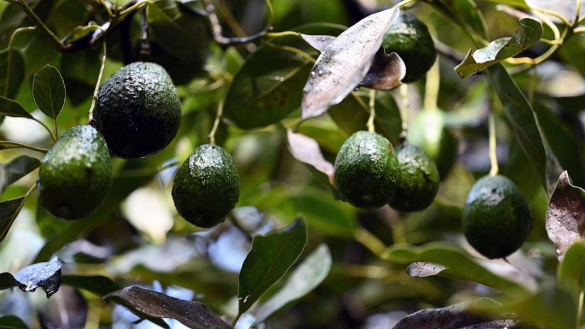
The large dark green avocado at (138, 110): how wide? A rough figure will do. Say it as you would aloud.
eight centimetres
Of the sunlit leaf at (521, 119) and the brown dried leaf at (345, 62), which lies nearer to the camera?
the brown dried leaf
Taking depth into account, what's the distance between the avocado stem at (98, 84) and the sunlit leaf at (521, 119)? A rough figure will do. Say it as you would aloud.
forty-three centimetres
